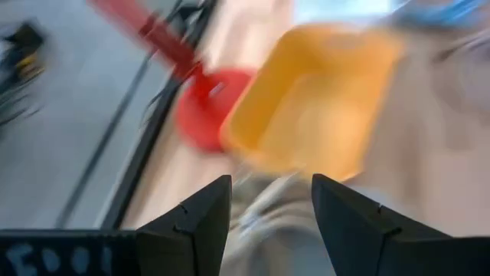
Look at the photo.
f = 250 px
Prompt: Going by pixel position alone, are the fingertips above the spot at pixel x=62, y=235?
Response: yes

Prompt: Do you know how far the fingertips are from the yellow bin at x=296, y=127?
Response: roughly 23.8 centimetres

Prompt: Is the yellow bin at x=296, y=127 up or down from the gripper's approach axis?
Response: down

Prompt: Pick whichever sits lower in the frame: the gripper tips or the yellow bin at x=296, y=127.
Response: the gripper tips

